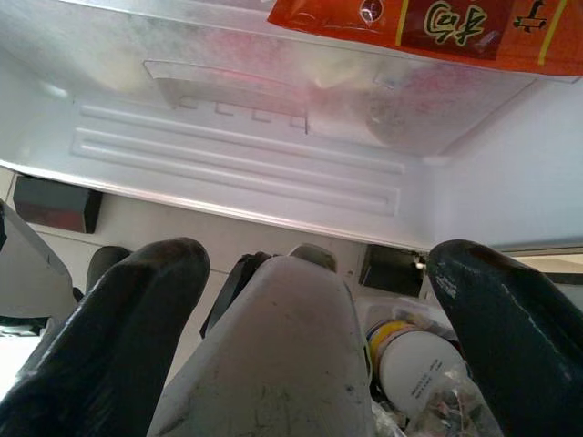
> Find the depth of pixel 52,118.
approximately 19.7 in
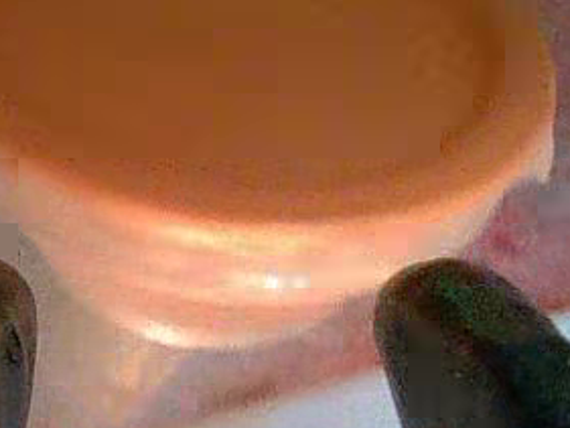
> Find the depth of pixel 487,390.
approximately 3.0 in
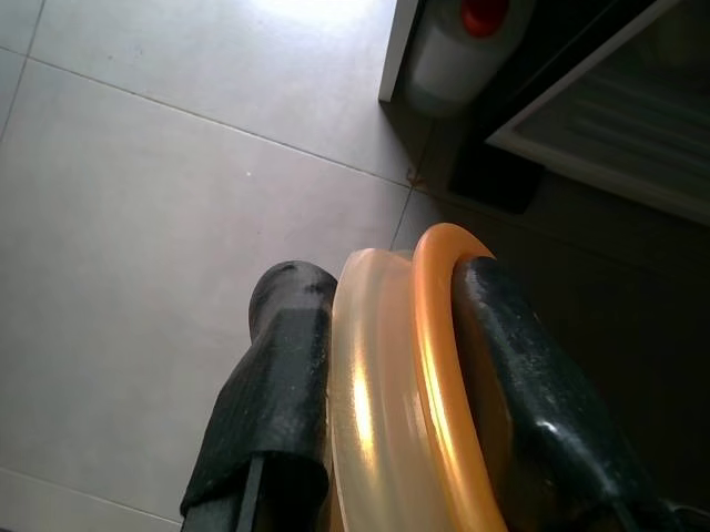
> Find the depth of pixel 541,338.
approximately 2.6 in
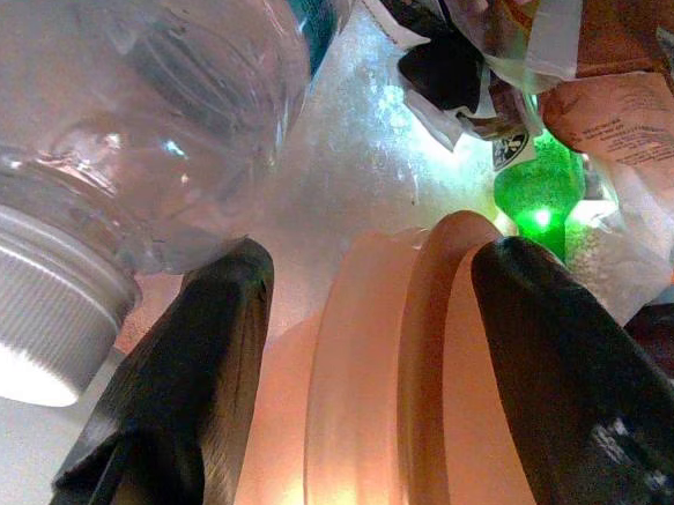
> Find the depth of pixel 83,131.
approximately 2.9 in
